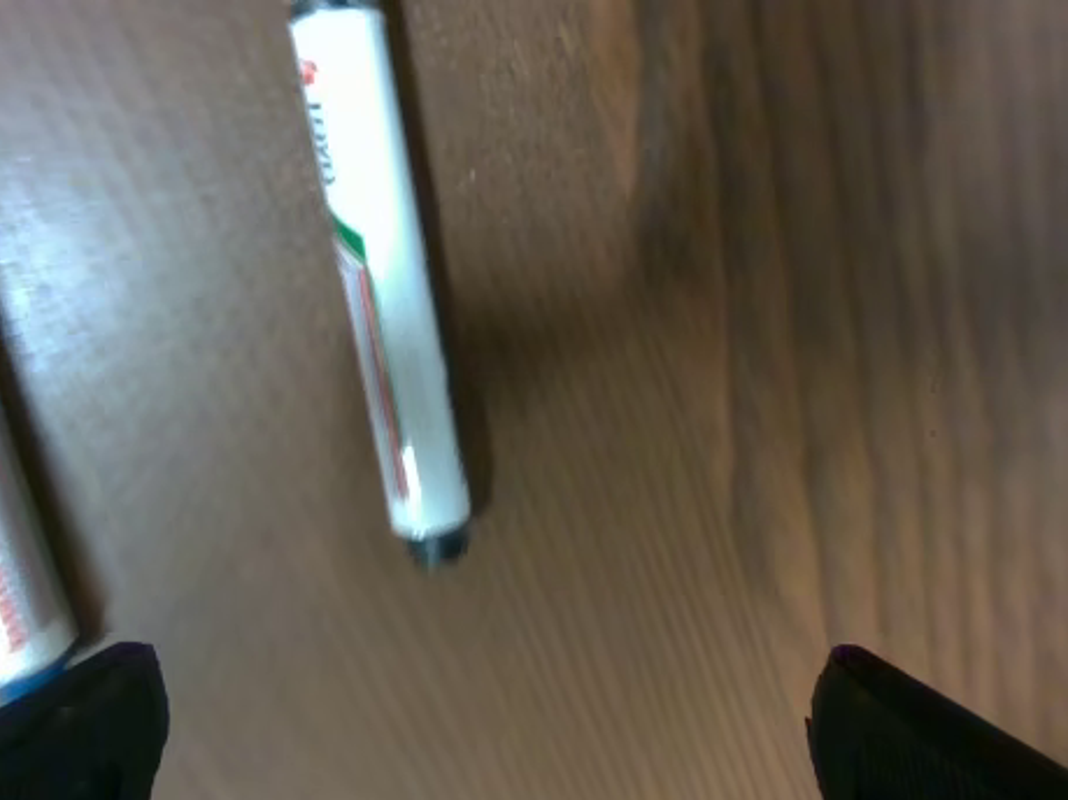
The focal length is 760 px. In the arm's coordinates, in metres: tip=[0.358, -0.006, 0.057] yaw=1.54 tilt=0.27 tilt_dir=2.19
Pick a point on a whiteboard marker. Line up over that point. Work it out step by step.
Whiteboard marker: at (413, 419)
Spot straight below the gripper: (419, 521)
Gap right in the image ≈ -0.001 m
Gap up in the image ≈ 0.019 m
Image right, in the arm's axes = (cos(yaw), sin(yaw)) = (cos(1.54), sin(1.54)) = (0.031, 1.000)
Image up, in the arm's axes = (-sin(yaw), cos(yaw)) = (-1.000, 0.031)
Move = gap right × image right + gap up × image up = -0.001 × (0.031, 1.000) + 0.019 × (-1.000, 0.031) = (-0.019, 0.000) m
Target = tip + move = (0.358, -0.006) + (-0.019, 0.000) = (0.339, -0.006) m
Distance to move = √((-0.019)² + 0.000²) = 0.019 m
Lined up to begin with (within 0.02 m)? 0.019 < 0.02, so yes
